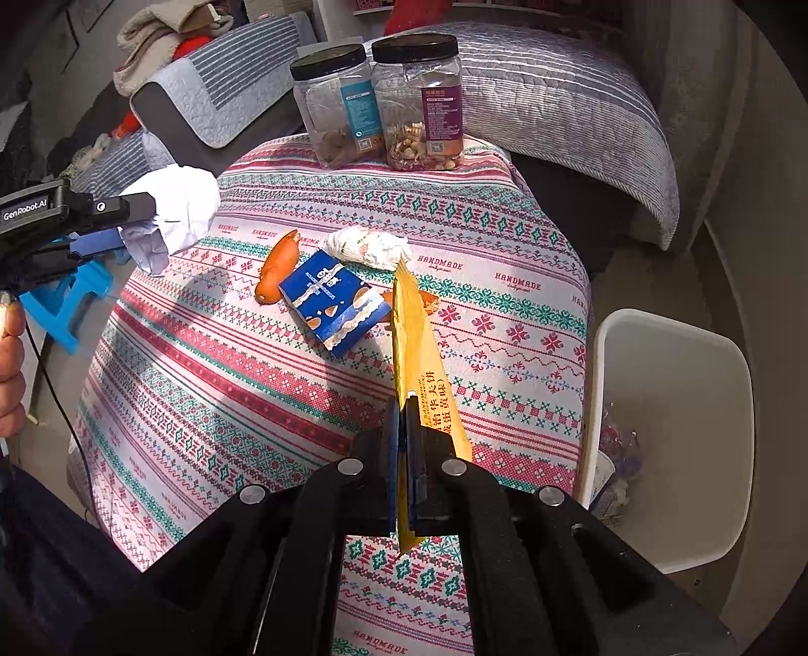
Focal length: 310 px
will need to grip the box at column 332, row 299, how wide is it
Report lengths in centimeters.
5.4
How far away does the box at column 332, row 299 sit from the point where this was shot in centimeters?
23.9
